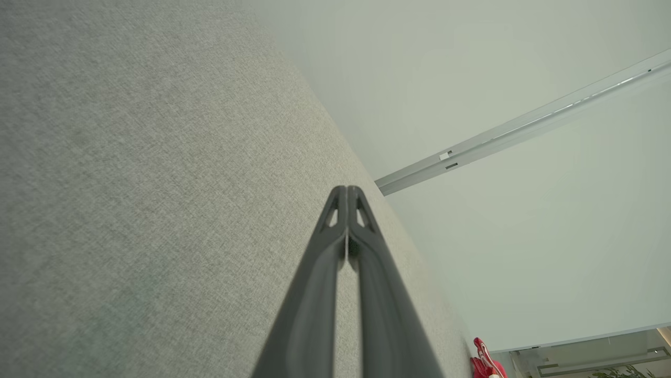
Can you tell how far the spot at (366, 240) is from the camera? No need to be exact.
=> 0.08 m
Quick one: depth of the spot at (260, 303)? No need to be exact.
=> 0.18 m
Is the distance from the camera to the spot at (302, 32) greater than the distance to the spot at (467, 302)?
=> no
what's the real distance the spot at (467, 302) to the spot at (614, 91)
No need to be exact.
=> 0.84 m
